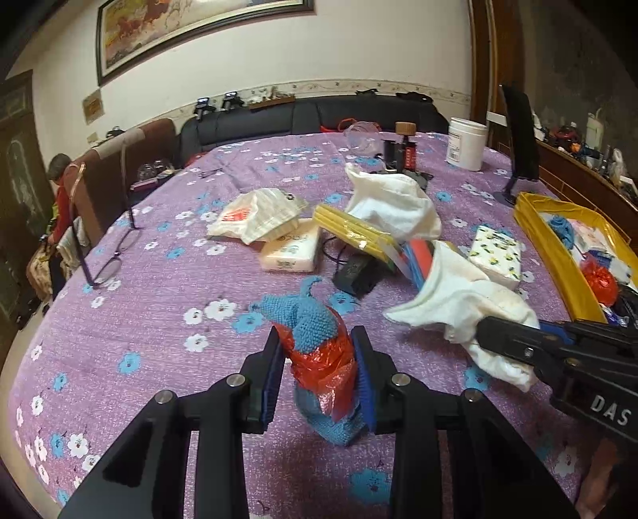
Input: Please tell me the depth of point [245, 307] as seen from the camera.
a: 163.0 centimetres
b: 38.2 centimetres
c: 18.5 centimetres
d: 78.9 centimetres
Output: c
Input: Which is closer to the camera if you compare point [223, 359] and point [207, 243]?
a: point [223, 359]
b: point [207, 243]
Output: a
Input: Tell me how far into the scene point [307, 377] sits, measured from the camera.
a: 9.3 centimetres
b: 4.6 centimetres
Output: a
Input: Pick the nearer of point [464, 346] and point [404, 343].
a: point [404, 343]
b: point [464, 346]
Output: b
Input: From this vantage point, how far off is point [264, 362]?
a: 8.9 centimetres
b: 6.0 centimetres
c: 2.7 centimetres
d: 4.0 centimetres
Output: a
